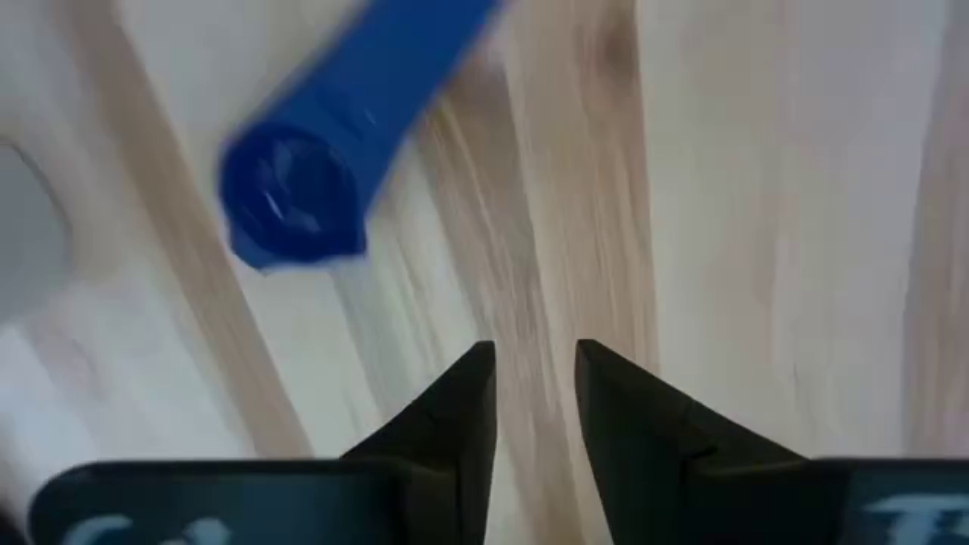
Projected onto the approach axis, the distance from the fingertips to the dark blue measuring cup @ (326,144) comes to 2.8 in.
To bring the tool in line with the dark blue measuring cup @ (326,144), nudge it left.
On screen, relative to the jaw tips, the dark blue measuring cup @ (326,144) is higher.
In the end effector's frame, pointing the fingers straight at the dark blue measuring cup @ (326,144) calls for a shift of 2.5 in to the left and 1.6 in up.
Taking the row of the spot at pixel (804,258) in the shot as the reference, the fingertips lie below it.
